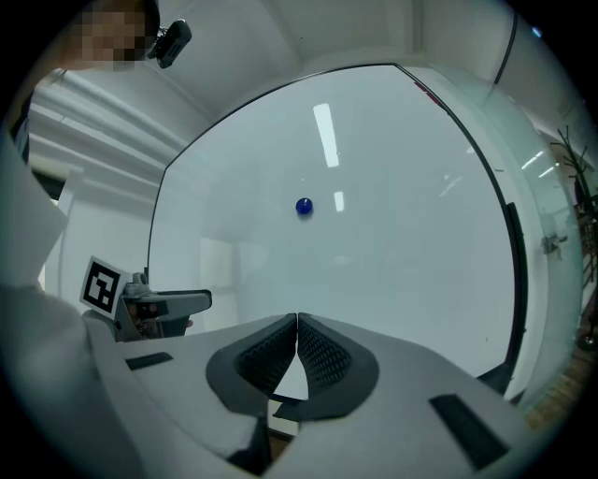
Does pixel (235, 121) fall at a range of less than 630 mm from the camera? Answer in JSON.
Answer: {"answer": true}
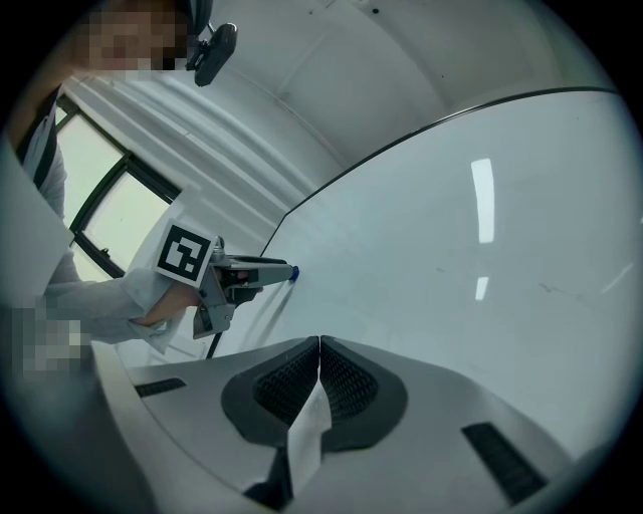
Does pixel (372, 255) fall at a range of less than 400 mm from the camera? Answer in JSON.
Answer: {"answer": true}
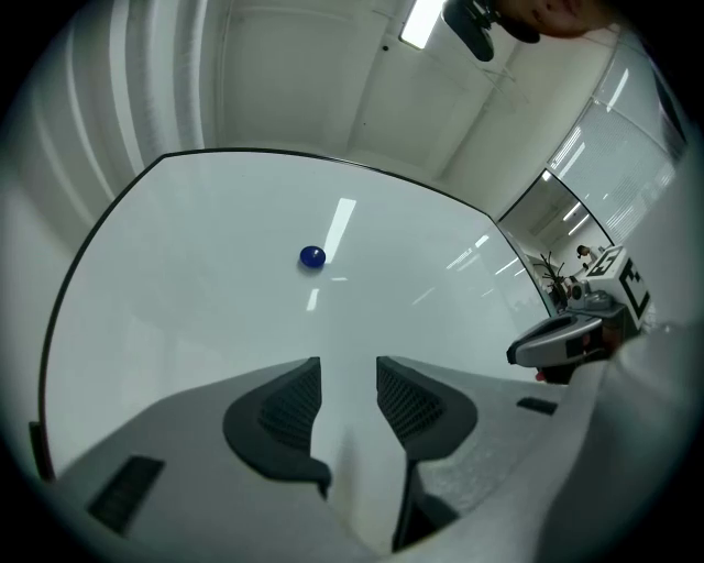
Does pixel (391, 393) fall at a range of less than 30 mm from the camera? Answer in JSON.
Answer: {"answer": false}
